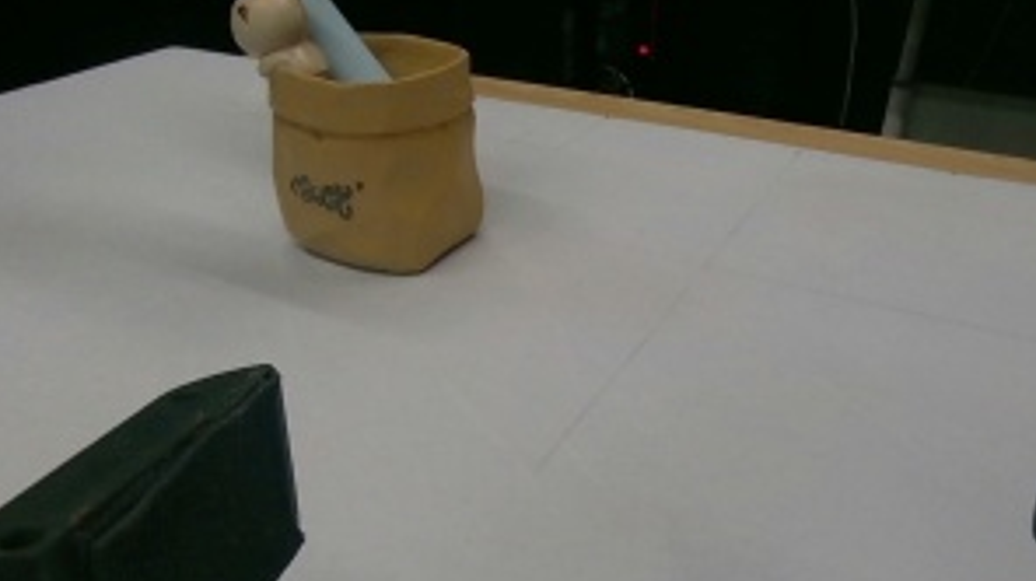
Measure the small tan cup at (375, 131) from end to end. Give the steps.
Real span: about 9.8 cm
Edge pixels: (371, 36), (381, 270)
Span in the image = sqrt((381 - 371)^2 + (270 - 36)^2) = 234 px
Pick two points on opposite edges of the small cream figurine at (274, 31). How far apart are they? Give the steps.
Real span: about 2.5 cm
Edge pixels: (239, 42), (306, 22)
Span in the image = sqrt((306 - 239)^2 + (42 - 22)^2) = 70 px
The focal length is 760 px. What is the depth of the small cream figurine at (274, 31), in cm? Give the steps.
Distance = focal length * real span / span in the image = 760 * 2.5 / 70 = 27.1 cm
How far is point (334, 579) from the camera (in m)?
0.18
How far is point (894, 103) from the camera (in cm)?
154.8
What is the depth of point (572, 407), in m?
0.24
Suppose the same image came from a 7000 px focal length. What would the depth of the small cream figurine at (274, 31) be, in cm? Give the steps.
Distance = focal length * real span / span in the image = 7000 * 2.5 / 70 = 250.0 cm
